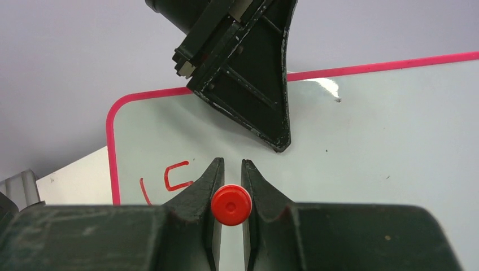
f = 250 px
The red marker @ (230, 205) sits 8 centimetres from the camera.
